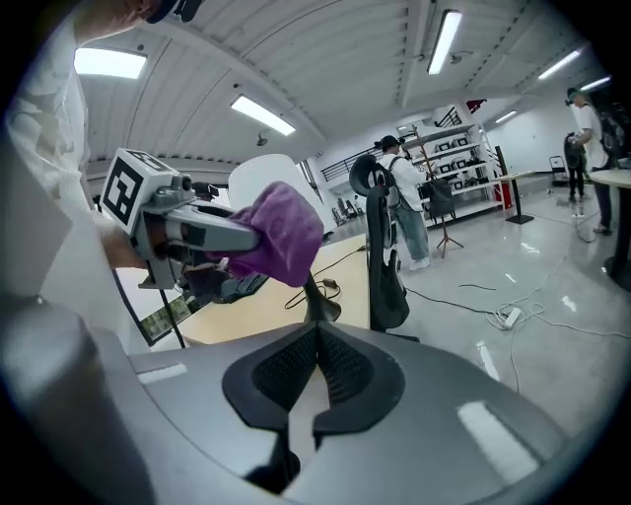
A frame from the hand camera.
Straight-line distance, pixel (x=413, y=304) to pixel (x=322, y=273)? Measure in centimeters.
108.3

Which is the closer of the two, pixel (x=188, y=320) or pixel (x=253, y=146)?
pixel (x=188, y=320)

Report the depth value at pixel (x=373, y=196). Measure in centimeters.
44.4

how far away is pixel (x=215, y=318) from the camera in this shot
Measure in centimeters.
55.1

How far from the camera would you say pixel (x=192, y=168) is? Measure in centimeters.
191.8

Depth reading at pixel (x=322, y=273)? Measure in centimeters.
62.4

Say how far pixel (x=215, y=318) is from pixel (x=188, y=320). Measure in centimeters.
27.3

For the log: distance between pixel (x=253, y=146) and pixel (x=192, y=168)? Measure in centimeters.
124.7

